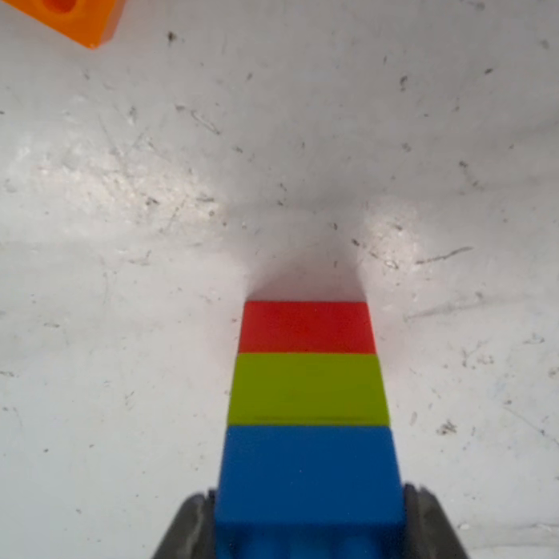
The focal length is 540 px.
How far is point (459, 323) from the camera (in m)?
0.141
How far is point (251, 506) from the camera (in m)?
0.086
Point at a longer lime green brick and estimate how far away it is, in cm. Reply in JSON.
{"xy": [291, 388], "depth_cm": 10.9}
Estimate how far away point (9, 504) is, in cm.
16.6
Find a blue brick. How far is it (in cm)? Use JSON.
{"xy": [307, 501], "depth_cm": 8.6}
